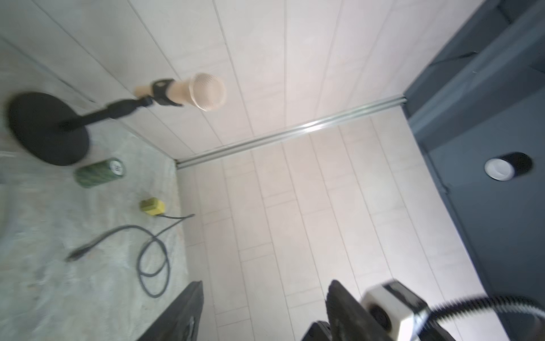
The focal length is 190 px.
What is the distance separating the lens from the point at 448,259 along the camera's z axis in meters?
0.634

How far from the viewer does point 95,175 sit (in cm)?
34.2

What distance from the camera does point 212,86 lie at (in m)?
0.265

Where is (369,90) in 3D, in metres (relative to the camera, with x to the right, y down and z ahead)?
(0.361, -0.287, 0.656)

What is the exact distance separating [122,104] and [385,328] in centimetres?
44.0

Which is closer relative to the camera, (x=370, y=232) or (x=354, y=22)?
(x=354, y=22)

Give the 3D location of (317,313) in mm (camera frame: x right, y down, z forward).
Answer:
(176, 417, 629)

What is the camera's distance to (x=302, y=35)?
419 mm

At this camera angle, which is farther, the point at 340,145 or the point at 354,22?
the point at 340,145

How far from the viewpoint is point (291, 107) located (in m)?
0.644

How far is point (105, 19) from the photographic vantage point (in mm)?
318

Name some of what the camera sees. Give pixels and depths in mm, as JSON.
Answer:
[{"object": "yellow block", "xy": [152, 207], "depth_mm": 480}, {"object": "green can", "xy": [100, 176], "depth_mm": 344}]

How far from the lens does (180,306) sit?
75 mm

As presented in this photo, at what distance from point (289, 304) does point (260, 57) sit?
2.289ft

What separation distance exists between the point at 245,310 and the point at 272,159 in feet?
1.689

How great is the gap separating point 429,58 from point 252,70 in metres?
0.543

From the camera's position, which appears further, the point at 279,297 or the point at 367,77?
the point at 279,297

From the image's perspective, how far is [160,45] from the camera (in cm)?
37.4
